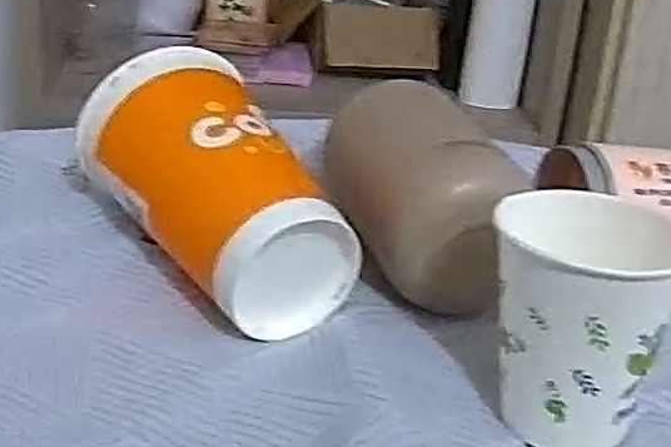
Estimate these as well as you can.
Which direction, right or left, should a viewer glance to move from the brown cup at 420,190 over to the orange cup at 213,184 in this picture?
left
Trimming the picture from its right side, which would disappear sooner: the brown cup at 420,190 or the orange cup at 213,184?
the brown cup
